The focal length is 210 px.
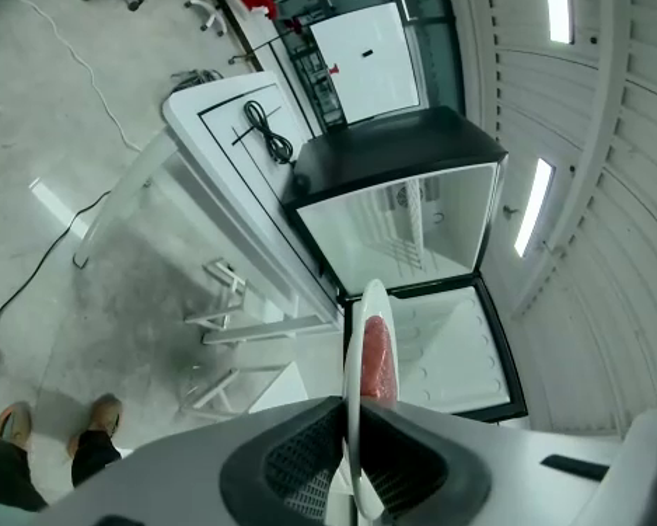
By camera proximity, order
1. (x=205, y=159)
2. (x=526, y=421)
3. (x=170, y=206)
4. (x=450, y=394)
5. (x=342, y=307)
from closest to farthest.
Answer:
(x=205, y=159) < (x=450, y=394) < (x=342, y=307) < (x=170, y=206) < (x=526, y=421)

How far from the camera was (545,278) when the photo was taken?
1890 millimetres

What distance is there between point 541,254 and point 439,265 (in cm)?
259.0

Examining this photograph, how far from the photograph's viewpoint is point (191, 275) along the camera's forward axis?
104.3 centimetres

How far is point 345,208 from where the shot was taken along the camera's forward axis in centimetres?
69.6

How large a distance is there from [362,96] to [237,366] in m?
3.287

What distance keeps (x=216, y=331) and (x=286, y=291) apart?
0.509 metres

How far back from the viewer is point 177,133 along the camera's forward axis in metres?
0.277

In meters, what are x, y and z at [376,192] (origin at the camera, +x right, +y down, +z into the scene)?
(0.144, -0.221, 0.644)

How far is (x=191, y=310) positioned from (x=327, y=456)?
115.6 centimetres

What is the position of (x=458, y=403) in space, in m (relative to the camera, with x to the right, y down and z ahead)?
(0.302, 0.324, 0.377)

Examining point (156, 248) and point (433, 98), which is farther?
point (433, 98)

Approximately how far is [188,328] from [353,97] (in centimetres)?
314.2

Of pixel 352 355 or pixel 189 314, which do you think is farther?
pixel 189 314

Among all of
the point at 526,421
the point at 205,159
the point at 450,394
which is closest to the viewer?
the point at 205,159

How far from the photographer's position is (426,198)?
640mm

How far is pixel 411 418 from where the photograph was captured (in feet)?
0.221

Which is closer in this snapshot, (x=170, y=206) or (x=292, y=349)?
(x=170, y=206)

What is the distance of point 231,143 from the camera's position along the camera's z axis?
1.224ft

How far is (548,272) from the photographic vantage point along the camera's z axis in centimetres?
181.6

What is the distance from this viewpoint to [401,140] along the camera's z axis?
44.3cm

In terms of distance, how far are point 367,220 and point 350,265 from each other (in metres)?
0.171

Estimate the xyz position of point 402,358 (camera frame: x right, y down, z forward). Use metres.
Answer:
(0.197, 0.254, 0.509)
